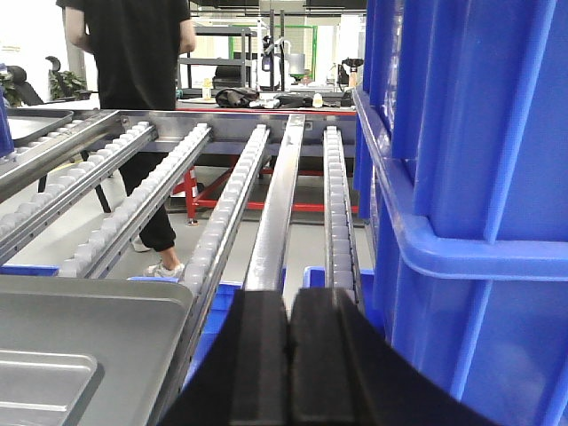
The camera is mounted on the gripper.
1. For this image, determine the depth of the point at <524, 403>. A rough figure will do.
about 271mm
2. What's the distance between the point at <367, 106> and the point at <524, 403>? A rough figure will do.
about 388mm
3. Camera-to-point at <537, 196> range? A rough figure will do.
about 226mm
4. How far into the scene is the point at <489, 374>, counting from the camera? A rough figure will do.
about 267mm
5. Depth of the point at <361, 194> from the viewer? A rough figure will do.
about 748mm
